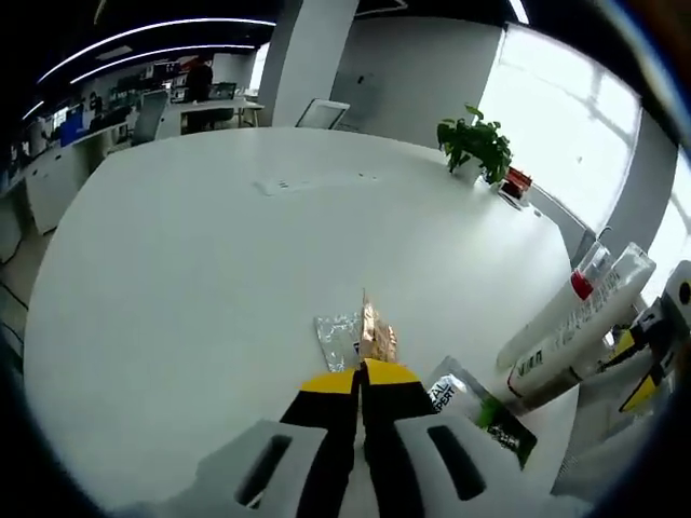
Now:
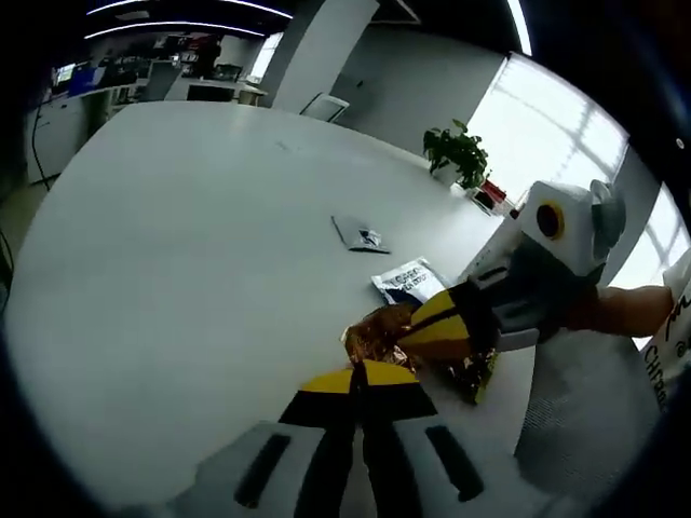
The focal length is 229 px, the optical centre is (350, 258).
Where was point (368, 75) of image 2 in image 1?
[367, 69]
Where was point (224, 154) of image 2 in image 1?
[180, 231]
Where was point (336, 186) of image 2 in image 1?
[328, 247]
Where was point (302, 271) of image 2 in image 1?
hidden
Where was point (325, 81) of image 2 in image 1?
[323, 83]
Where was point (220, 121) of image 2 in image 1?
[192, 165]
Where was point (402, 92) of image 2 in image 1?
[404, 82]
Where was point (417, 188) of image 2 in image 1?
[439, 203]
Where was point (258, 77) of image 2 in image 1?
[256, 89]
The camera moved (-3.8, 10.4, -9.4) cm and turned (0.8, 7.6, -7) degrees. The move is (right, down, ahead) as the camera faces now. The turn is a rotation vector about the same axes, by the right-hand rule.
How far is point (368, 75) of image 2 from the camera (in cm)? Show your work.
Same point in image 1: (367, 69)
Lens distortion: too large to triangulate
Estimated depth ≈ 257.6 cm
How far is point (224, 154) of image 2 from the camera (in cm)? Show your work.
Same point in image 1: (180, 231)
Lens distortion: too large to triangulate
Estimated depth ≈ 29.2 cm
